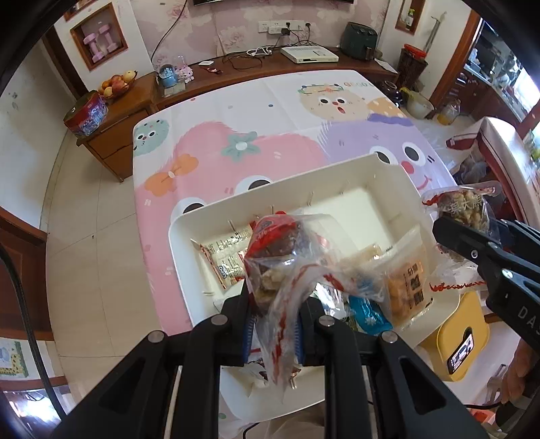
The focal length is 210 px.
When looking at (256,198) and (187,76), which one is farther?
(187,76)

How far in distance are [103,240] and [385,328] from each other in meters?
1.409

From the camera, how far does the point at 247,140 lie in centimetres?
36.1

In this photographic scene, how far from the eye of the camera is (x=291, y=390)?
19.9cm

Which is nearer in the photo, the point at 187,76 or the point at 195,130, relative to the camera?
the point at 195,130

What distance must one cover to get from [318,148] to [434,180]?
0.271 metres

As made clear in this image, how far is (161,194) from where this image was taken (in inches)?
12.91

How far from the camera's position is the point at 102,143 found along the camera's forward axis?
787 millimetres

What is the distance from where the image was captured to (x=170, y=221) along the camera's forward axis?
0.310m

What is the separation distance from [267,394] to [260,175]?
1.073 feet

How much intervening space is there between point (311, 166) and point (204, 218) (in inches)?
8.06

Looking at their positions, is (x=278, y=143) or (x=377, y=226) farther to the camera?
(x=278, y=143)

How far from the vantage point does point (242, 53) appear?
1.039 m

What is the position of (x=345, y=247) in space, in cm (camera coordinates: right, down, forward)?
(10.9, 2.6, 28.2)

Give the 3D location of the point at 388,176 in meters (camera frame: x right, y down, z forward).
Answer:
(0.179, -0.078, 0.265)

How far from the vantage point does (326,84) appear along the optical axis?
43.3 centimetres

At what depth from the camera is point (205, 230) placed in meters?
0.258

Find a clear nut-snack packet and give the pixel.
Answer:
(277, 256)
